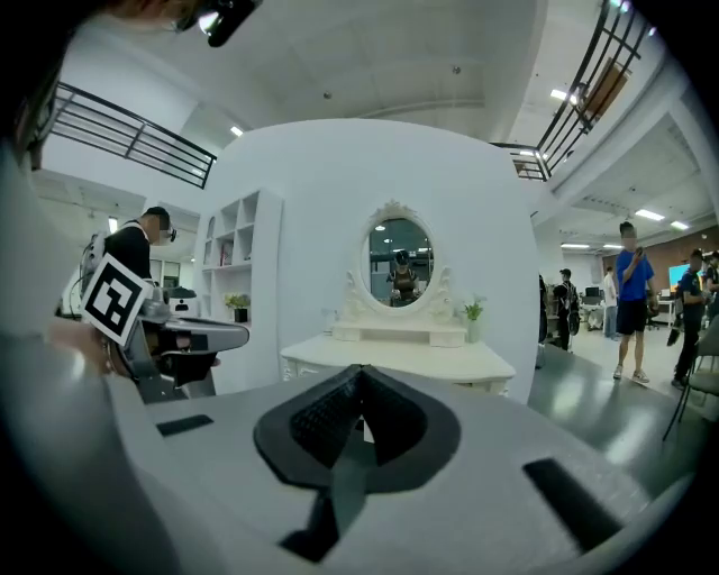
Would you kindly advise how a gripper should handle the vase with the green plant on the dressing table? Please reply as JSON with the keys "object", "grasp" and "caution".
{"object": "vase with green plant", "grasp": "close gently around the body of the vase and keep it upright", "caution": "avoid squeezing hard or brushing against the leaves"}

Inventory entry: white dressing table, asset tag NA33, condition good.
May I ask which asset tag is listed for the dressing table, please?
NA33

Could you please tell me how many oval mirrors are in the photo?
One oval mirror.

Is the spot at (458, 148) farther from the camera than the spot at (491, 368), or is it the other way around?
The spot at (458, 148)

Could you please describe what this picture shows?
A wide-angle view over a gripper shows a white dressing table with an ornate mirror against a white wall, a white shelf unit beside it, and several people around a large indoor space.

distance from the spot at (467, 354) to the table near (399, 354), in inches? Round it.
Around 12 in

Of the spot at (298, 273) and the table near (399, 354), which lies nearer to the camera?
The table near (399, 354)

